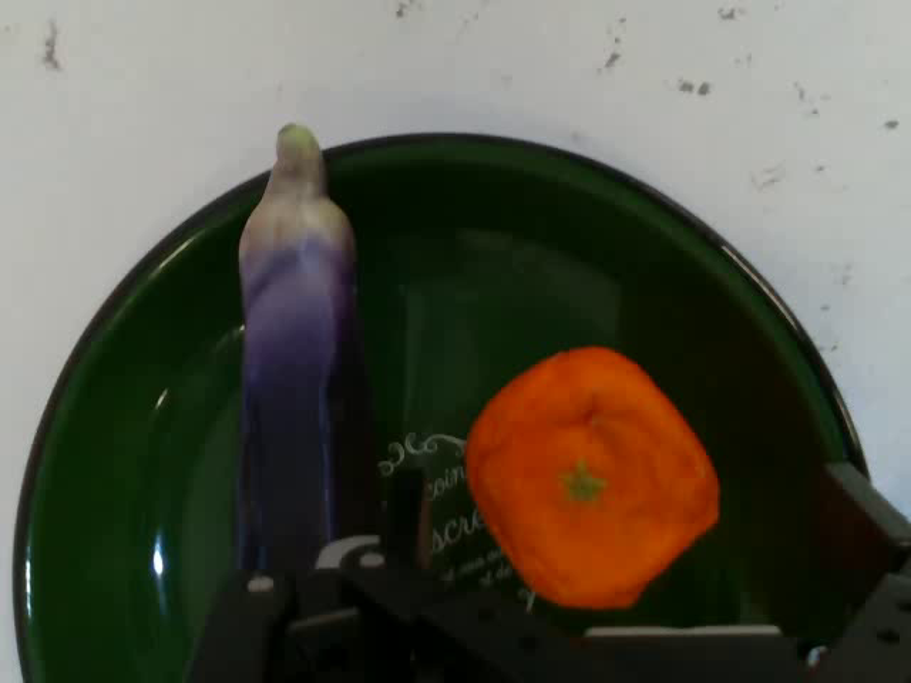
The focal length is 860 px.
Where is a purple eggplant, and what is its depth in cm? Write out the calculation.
Pixel: (308, 487)
Edges: (244, 347), (362, 347)
Size in the image = 362 - 244 = 118 px
Physical size: about 3.1 cm
Distance from the camera = focal length * physical size / size in the image = 860 * 3.1 / 118 = 22.6 cm
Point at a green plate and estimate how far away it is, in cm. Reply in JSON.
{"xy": [510, 252], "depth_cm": 24.9}
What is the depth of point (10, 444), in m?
0.28
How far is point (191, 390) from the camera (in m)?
0.26
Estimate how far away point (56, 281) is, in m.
0.29
